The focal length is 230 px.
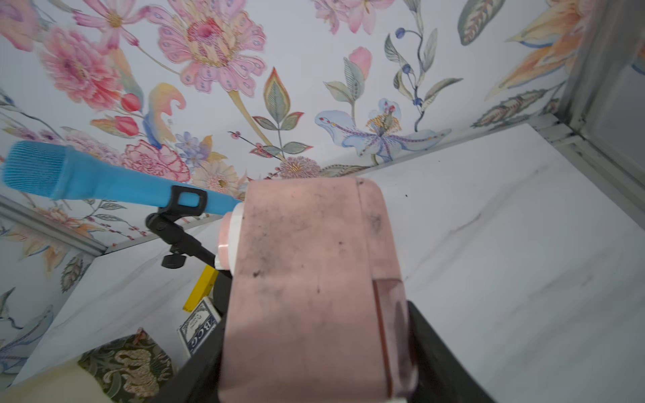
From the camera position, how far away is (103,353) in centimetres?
29.7

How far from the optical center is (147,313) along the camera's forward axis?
1.462ft

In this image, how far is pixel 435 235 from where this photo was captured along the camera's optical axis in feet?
1.032

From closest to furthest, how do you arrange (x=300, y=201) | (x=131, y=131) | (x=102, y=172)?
(x=300, y=201) → (x=102, y=172) → (x=131, y=131)

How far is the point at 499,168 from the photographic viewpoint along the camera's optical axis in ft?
1.098

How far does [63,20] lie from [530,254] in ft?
2.134

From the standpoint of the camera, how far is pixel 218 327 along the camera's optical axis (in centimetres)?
8.3

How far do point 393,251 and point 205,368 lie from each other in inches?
2.82

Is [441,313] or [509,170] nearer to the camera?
[441,313]

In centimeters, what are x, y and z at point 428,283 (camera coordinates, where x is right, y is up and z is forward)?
(14.2, -10.6, 28.3)

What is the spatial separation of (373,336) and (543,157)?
0.403m

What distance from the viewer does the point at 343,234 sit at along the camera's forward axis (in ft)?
0.283

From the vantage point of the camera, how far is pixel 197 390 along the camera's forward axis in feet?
0.219

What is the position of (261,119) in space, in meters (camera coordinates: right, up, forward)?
(-0.092, 0.119, 0.393)

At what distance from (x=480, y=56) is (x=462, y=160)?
13.9 cm

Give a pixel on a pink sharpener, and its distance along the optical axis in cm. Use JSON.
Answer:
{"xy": [306, 279], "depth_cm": 7.8}

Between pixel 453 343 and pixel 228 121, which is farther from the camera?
pixel 228 121

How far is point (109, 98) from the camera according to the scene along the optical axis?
37.5 cm
